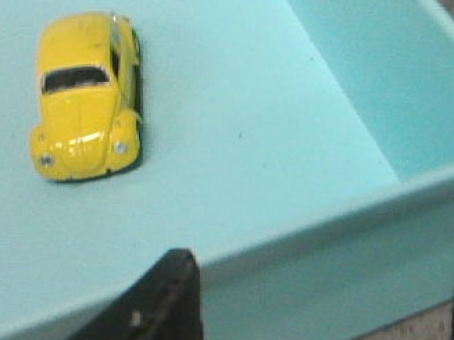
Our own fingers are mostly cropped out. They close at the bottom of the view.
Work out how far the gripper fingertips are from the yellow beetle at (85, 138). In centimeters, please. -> around 21.0 centimeters
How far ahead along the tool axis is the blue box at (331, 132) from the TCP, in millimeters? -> around 203 millimeters
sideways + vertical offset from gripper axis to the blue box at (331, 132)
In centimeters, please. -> right by 0.8 centimeters, then down by 4.1 centimeters
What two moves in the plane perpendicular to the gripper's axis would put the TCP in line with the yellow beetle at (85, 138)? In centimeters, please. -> left by 9.9 centimeters, then down by 3.5 centimeters
